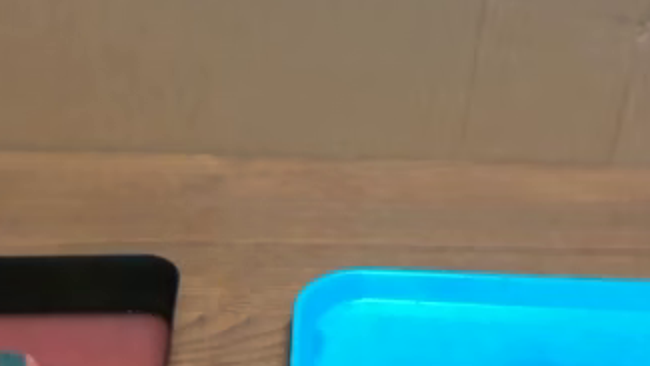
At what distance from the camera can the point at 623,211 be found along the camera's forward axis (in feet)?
1.78

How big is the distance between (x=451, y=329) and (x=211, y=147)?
1.049ft

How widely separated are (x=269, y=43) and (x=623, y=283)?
342mm

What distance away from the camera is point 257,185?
554mm

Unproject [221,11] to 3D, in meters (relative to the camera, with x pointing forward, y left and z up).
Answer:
(0.566, 0.090, 0.146)

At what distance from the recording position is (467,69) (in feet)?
1.97

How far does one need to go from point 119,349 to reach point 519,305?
9.55 inches

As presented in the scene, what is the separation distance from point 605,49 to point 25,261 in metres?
0.51

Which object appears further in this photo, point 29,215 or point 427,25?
point 427,25

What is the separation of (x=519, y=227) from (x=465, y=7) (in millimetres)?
198

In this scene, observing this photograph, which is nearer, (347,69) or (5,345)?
(5,345)

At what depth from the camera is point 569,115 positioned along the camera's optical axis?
622mm

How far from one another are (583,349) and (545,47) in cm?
31.1

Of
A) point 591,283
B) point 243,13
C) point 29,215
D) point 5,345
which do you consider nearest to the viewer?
point 5,345

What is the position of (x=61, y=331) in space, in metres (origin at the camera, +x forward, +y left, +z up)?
(0.357, 0.152, -0.085)

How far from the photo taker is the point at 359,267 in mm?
443

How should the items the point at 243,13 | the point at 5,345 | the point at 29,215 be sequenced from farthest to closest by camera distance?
the point at 243,13, the point at 29,215, the point at 5,345

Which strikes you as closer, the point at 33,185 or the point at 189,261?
the point at 189,261

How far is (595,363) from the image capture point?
0.36 metres

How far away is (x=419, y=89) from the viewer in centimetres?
60.4

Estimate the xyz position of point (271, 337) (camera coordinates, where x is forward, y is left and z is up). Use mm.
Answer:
(370, 32, -89)

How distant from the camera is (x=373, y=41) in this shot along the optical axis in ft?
1.92

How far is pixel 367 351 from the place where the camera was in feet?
1.17
